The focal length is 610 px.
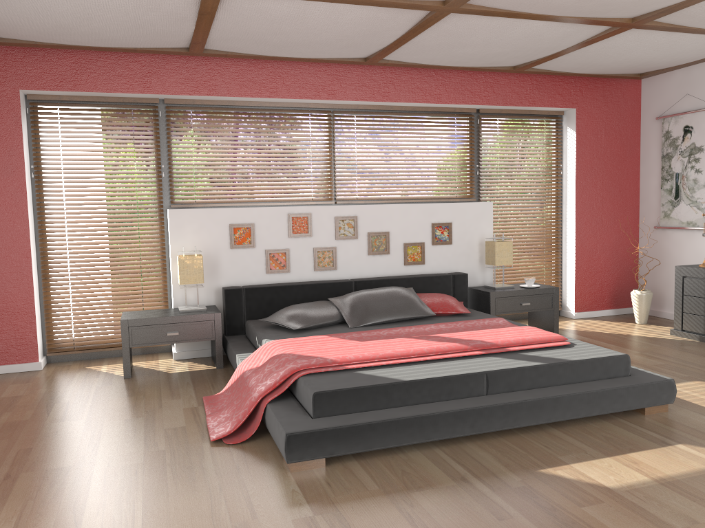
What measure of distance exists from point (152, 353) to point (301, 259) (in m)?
1.48

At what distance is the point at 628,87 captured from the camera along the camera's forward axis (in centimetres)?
620

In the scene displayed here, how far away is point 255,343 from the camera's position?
4407 mm

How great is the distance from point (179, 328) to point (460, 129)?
3.21 meters

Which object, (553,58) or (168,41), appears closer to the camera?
(168,41)

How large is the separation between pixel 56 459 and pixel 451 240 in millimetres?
3700

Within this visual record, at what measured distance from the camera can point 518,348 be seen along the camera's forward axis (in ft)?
11.7

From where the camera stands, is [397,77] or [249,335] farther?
[397,77]

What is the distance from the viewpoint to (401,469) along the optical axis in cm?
272

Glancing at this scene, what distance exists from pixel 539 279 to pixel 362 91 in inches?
104

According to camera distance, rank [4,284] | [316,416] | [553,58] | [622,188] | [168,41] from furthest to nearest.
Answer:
[622,188], [553,58], [4,284], [168,41], [316,416]

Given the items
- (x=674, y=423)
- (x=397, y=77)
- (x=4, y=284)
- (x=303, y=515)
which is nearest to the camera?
(x=303, y=515)

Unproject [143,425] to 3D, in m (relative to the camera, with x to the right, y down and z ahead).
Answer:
(-1.15, 0.89, 3.36)

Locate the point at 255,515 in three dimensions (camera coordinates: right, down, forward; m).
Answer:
(-0.37, 0.96, 2.34)

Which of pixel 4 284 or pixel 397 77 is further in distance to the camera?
pixel 397 77

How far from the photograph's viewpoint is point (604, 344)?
5.04 metres

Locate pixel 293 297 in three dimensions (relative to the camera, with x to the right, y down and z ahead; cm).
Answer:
(-48, 27, 496)

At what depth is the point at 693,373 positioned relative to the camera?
4110 mm

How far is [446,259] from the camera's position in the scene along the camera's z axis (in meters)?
5.58

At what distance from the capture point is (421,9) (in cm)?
370

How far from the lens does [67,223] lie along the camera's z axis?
16.0 feet

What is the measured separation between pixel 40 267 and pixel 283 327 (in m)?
2.01

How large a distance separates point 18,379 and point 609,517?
13.1ft
